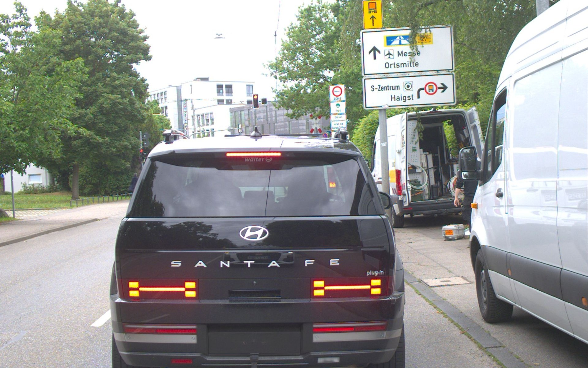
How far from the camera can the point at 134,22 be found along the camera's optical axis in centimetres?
5963

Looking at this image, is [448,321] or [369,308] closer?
[369,308]

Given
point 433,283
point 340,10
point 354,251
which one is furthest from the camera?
point 340,10

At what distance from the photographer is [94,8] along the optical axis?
5952cm

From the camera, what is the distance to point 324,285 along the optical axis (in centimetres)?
597

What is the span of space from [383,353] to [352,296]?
373 mm

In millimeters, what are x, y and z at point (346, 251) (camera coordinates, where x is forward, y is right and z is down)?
(5984, 313, 400)

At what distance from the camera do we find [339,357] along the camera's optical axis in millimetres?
6007

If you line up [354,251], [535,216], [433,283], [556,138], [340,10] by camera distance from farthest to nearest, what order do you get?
[340,10]
[433,283]
[535,216]
[556,138]
[354,251]

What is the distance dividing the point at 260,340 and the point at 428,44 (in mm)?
17399

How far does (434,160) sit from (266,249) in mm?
17850

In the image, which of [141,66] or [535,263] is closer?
[535,263]

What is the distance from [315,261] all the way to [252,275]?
373 millimetres

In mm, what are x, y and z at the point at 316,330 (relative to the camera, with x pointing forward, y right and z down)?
(5966, 141, 849)

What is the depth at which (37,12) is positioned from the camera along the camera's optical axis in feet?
113

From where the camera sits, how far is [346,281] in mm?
6000

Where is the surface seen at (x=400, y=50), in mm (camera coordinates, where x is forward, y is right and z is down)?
(22872, 2353, -2801)

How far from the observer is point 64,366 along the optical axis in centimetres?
815

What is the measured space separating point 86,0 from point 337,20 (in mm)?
14855

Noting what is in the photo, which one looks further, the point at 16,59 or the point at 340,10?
the point at 340,10

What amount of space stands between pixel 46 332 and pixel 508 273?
426cm

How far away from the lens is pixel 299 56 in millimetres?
62462

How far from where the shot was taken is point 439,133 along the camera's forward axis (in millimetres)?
25786
